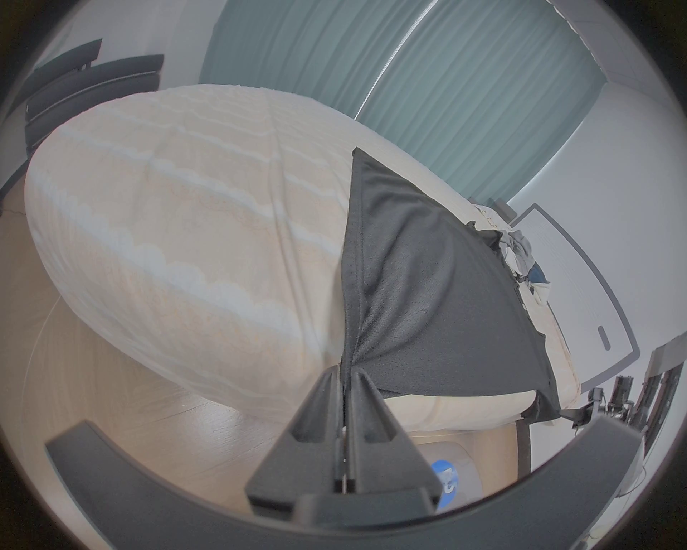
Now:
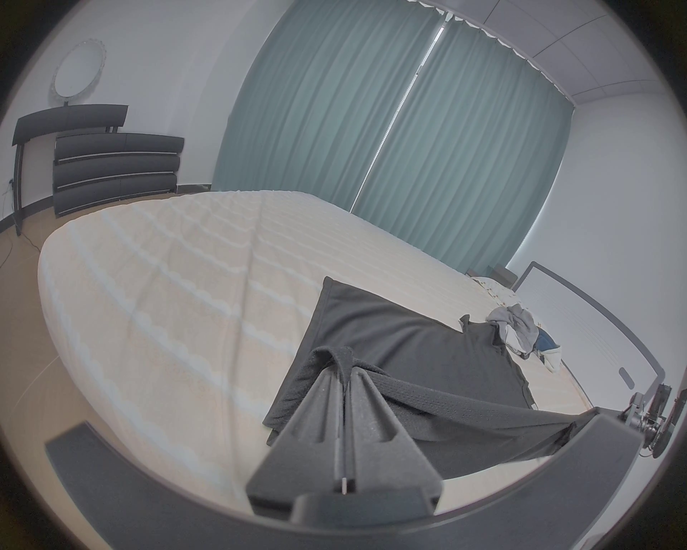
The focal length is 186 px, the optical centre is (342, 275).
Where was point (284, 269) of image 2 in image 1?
[310, 142]
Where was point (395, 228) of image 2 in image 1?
[401, 143]
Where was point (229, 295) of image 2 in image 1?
[262, 149]
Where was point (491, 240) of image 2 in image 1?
[498, 172]
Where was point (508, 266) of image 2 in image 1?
[509, 203]
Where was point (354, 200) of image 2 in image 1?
[358, 109]
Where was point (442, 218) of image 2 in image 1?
[451, 140]
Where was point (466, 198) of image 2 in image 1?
[479, 125]
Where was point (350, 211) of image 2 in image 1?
[353, 120]
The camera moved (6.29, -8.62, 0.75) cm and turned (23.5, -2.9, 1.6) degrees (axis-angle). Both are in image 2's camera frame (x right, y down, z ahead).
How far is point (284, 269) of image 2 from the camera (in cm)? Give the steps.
In image 1: (310, 142)
Lens distortion: too large to triangulate
Depth by eye ≈ 33.7 cm
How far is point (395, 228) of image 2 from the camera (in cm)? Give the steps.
In image 1: (401, 143)
Lens distortion: too large to triangulate
Depth by eye ≈ 165.7 cm
